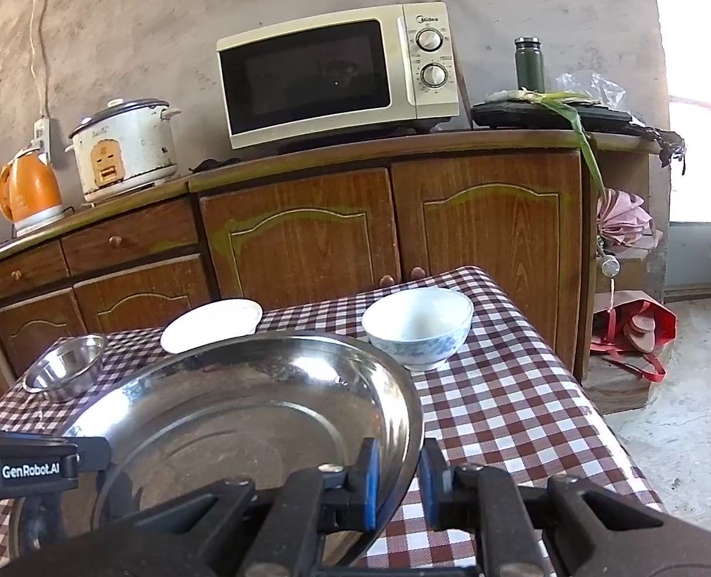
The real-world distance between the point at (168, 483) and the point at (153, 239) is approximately 30.7 inches.
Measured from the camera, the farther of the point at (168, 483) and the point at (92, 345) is the point at (92, 345).
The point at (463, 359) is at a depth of 19.8 inches.
